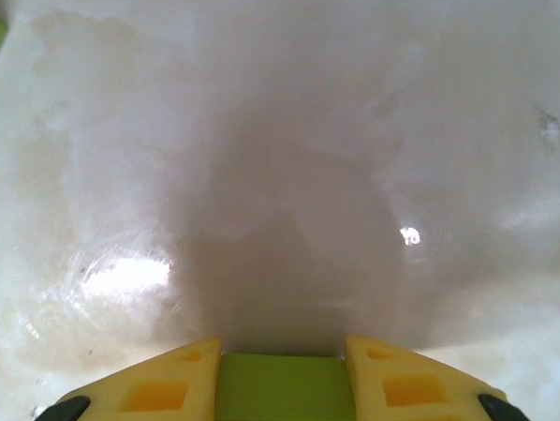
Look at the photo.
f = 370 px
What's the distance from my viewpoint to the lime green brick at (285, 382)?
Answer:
3.2 in
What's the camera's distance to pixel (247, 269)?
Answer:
3.4 in
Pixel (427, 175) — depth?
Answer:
3.1 in
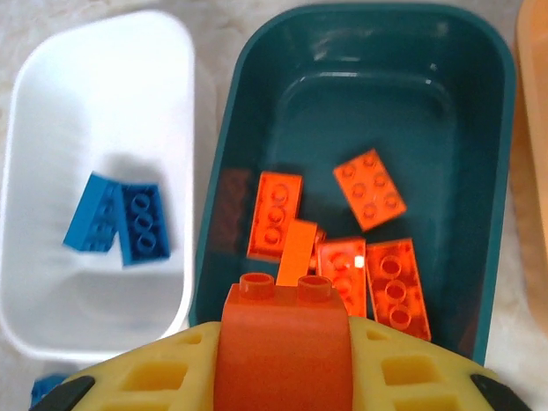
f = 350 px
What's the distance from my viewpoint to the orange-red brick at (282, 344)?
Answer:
3.0 in
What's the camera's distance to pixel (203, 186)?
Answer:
9.1 in
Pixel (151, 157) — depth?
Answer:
12.1 in
